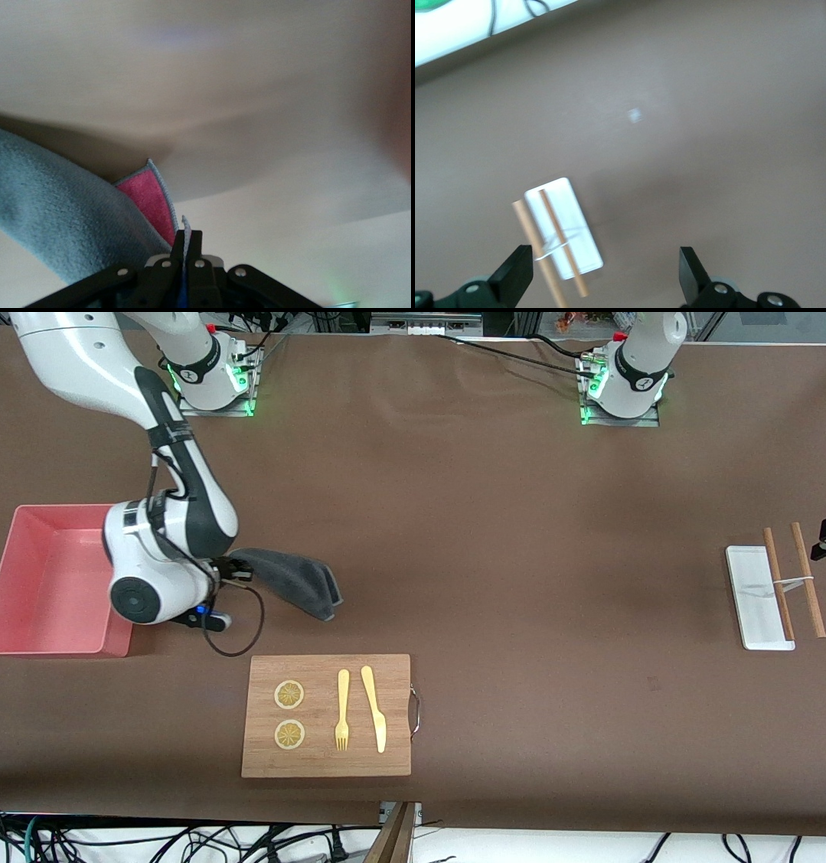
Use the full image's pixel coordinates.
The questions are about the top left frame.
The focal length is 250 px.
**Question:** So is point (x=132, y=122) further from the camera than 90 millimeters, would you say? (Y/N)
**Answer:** Y.

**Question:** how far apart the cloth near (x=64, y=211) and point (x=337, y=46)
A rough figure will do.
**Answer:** It's about 223 millimeters.

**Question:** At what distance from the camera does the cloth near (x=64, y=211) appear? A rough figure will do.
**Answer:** The camera is 165 millimeters from the cloth near (x=64, y=211).

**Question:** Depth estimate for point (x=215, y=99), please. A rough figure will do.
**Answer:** That's 194 millimeters.

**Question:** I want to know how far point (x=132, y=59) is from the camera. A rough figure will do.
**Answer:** I'd say 170 millimeters.

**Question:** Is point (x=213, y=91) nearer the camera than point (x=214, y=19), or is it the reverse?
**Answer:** Point (x=214, y=19).

